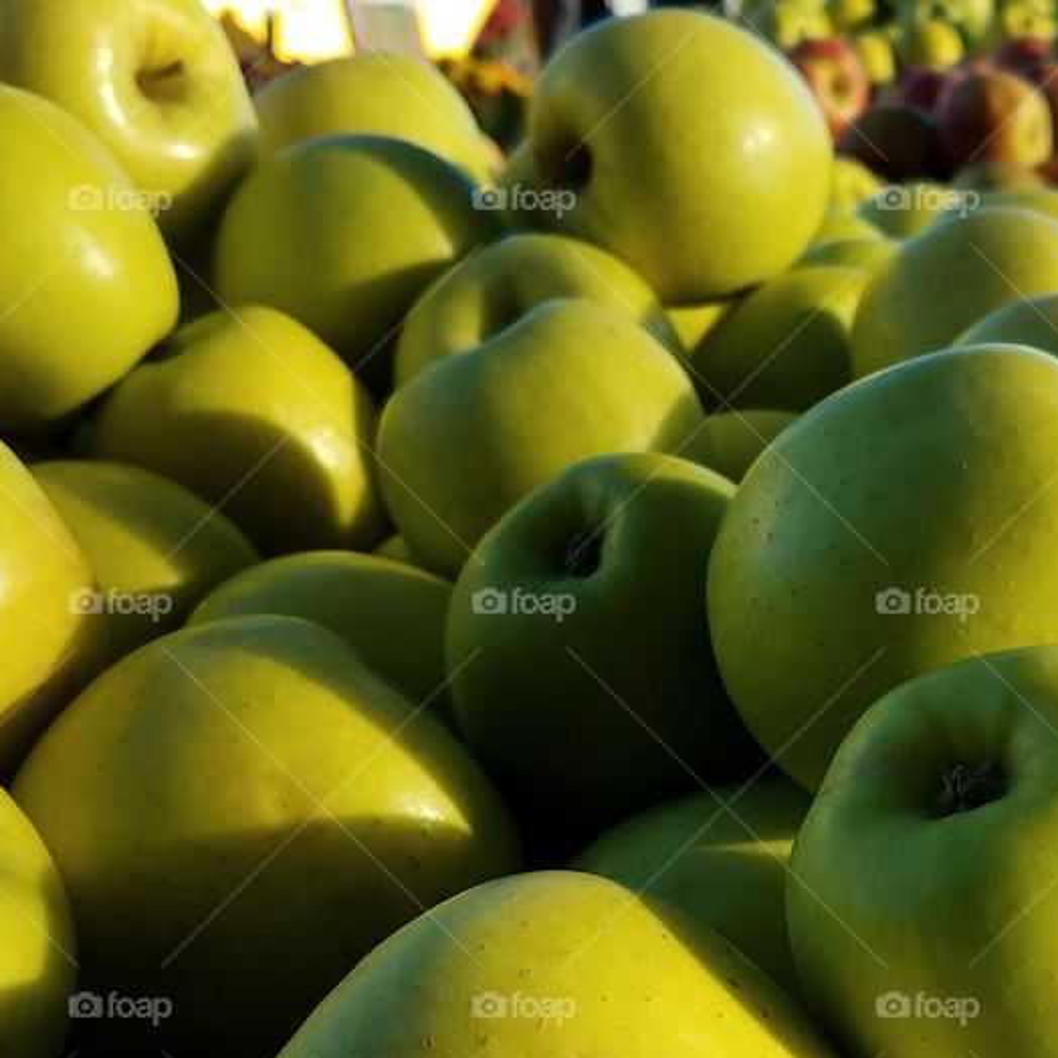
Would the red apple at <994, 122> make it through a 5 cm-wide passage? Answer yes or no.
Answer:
no
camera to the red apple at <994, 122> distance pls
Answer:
167.2 cm
